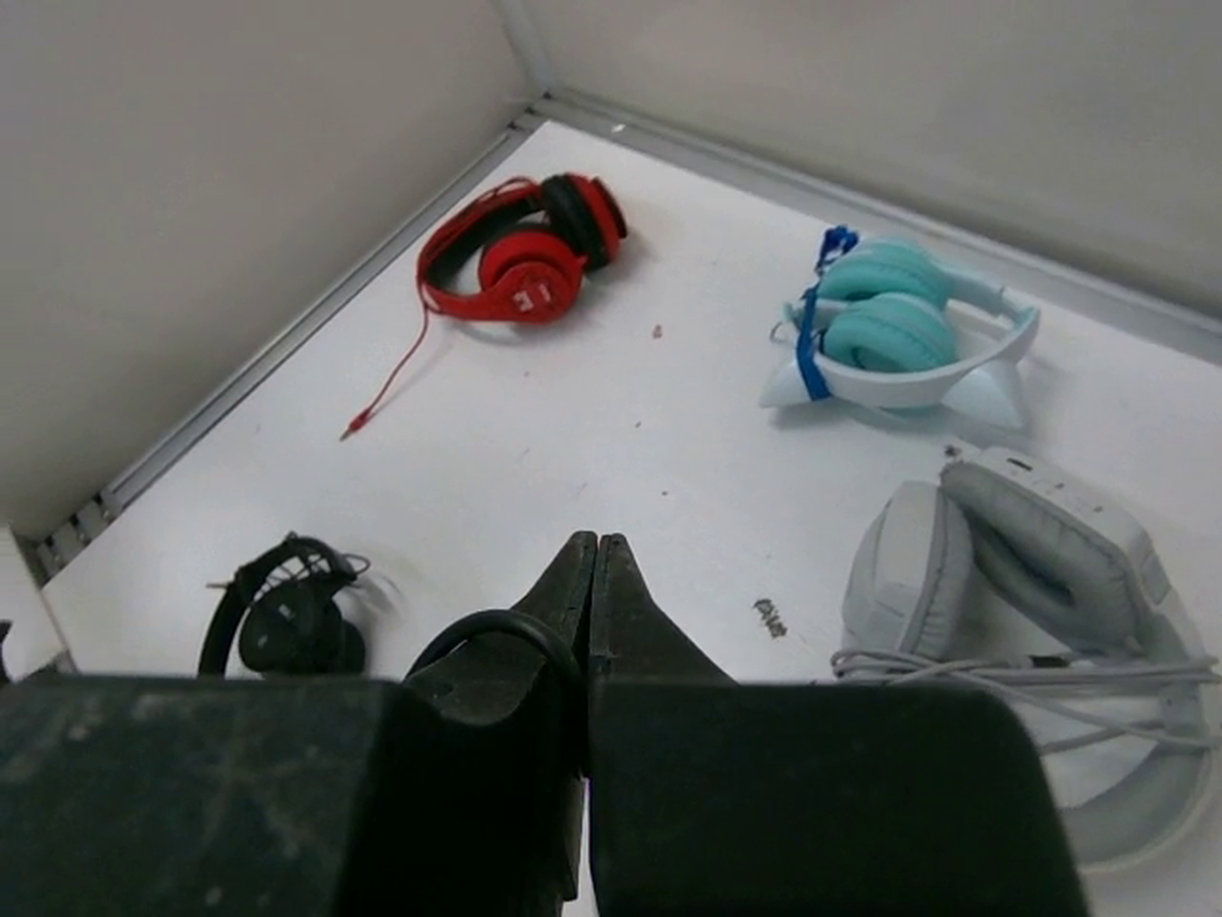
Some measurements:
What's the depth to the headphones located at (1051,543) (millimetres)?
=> 370 millimetres.
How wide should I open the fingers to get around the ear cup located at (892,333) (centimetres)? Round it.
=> 5 centimetres.
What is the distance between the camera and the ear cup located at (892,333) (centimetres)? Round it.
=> 48 centimetres.
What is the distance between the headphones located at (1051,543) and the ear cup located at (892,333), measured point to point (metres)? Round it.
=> 0.17 metres.
